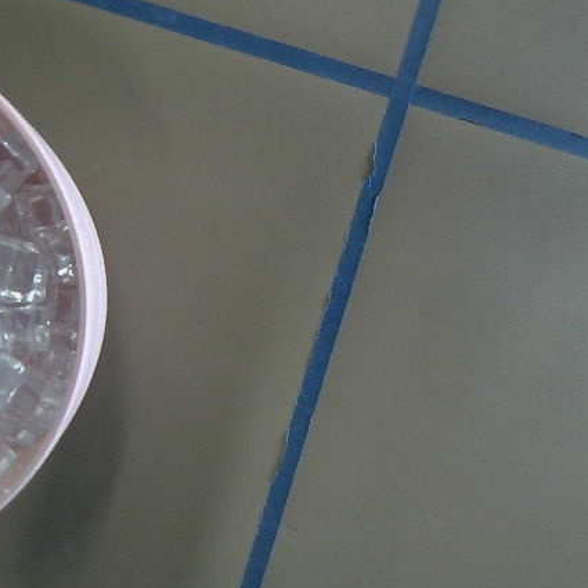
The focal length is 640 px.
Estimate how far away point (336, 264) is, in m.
0.32
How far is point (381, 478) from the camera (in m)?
0.33
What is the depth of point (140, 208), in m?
0.32
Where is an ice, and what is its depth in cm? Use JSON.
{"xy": [14, 273], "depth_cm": 26.5}
